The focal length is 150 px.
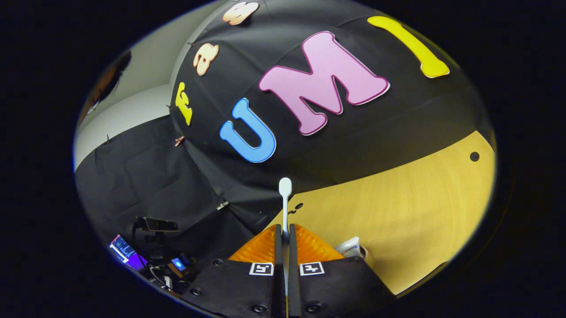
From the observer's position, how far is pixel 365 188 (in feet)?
1.703

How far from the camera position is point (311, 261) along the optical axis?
0.072 m

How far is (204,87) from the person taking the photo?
0.602 meters

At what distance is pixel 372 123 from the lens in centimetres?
38.9

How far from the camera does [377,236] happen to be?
0.275 m

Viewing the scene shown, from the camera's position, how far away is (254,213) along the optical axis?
3.261ft

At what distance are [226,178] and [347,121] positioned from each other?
34.52 inches

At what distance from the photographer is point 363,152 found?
0.476 meters

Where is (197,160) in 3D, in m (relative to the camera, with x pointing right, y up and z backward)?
(-0.670, 0.018, -0.993)

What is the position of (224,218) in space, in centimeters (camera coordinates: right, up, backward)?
(-43.6, -47.8, -93.6)

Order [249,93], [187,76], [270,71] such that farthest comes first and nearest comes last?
[187,76] → [249,93] → [270,71]

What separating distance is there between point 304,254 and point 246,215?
1.042m

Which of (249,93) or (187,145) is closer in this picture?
(249,93)

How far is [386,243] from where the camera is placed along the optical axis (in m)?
0.232

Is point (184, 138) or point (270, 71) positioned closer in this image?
point (270, 71)

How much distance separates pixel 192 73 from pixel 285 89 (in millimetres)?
671

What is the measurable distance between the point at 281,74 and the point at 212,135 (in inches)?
23.06

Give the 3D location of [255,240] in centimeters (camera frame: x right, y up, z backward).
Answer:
(-2.3, -7.5, -10.4)

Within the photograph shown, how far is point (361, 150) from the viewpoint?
1.560 ft

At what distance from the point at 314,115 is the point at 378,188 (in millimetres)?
401

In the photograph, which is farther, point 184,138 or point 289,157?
point 184,138

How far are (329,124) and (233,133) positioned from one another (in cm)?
48.2

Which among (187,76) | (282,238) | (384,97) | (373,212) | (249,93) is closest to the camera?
(282,238)
